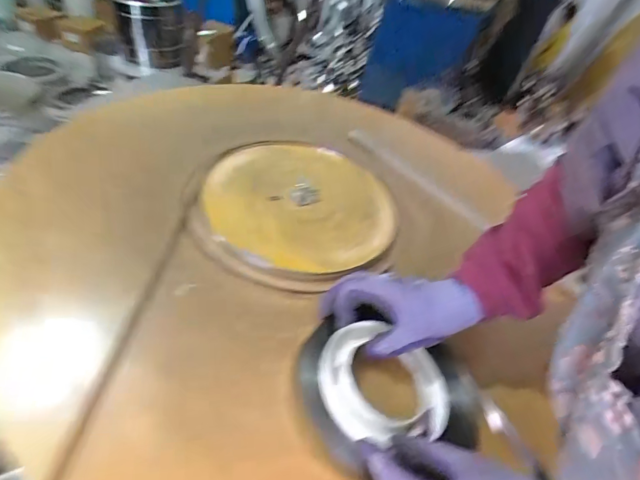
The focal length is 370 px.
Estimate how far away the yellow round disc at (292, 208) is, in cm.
55.9
